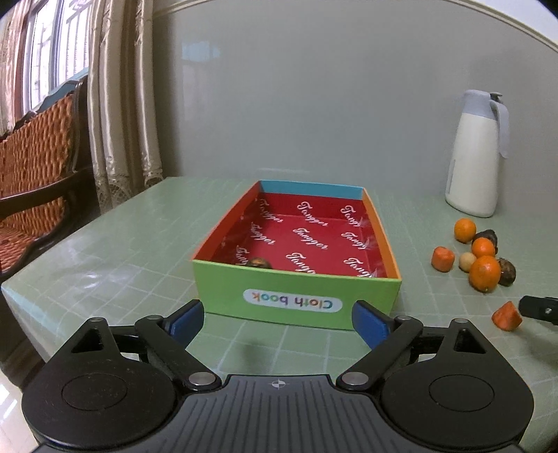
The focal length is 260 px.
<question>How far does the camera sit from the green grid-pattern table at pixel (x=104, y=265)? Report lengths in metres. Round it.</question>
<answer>0.29</answer>
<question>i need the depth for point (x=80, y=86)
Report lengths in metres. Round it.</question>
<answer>0.53</answer>
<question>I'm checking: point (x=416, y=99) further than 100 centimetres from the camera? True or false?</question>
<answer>false</answer>
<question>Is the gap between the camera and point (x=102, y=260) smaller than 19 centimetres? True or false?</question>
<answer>false</answer>
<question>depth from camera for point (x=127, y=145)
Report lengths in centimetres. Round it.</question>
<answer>60</answer>
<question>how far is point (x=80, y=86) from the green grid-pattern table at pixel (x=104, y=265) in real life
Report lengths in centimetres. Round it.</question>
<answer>70</answer>
